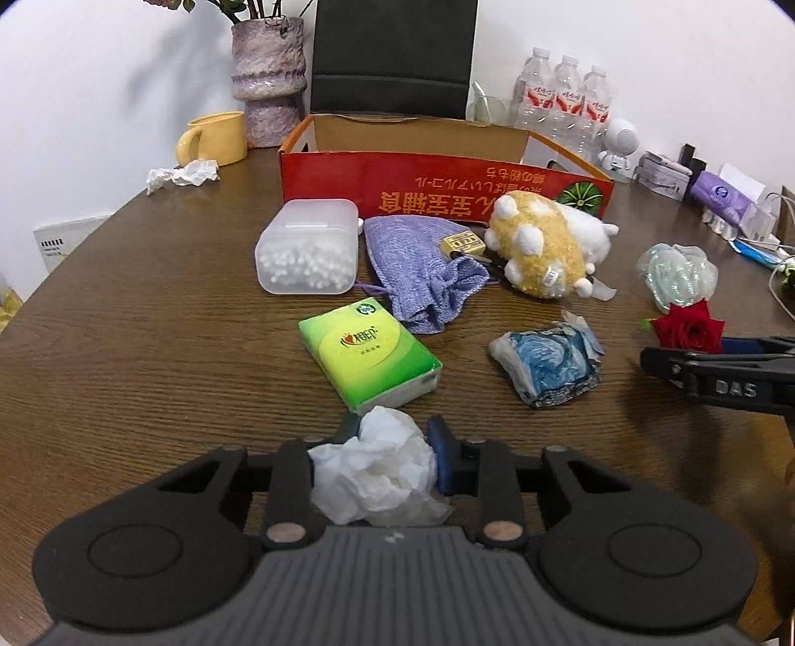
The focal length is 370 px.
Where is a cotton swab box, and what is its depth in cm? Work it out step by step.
Pixel: (308, 254)
Opposite edges: (254, 247), (358, 246)
Apparent size = sqrt((358 - 254)^2 + (247 - 246)^2) = 104 px
Physical size: about 6.6 cm
Depth = focal length * physical size / apparent size = 370 * 6.6 / 104 = 23.5 cm
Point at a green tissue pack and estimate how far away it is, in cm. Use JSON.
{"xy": [366, 353], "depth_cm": 18.2}
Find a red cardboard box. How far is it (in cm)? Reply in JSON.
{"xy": [448, 184], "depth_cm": 30.5}
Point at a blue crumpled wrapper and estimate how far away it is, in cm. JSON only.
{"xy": [552, 362], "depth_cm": 18.8}
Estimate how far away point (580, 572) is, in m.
0.04
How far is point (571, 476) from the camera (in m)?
0.08
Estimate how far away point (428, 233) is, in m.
0.29
